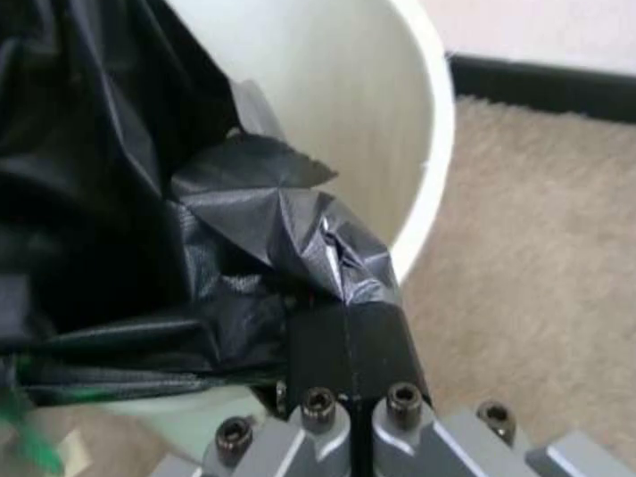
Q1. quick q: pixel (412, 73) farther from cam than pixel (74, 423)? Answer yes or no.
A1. No.

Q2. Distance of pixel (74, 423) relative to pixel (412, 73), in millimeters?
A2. 415 millimeters.

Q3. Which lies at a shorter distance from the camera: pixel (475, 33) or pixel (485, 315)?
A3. Pixel (485, 315).

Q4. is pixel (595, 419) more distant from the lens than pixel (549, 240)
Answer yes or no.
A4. No.

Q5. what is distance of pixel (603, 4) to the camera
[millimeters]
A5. 480 millimeters.

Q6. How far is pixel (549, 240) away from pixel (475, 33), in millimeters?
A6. 206 millimeters.

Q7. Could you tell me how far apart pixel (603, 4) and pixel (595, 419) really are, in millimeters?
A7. 333 millimeters.

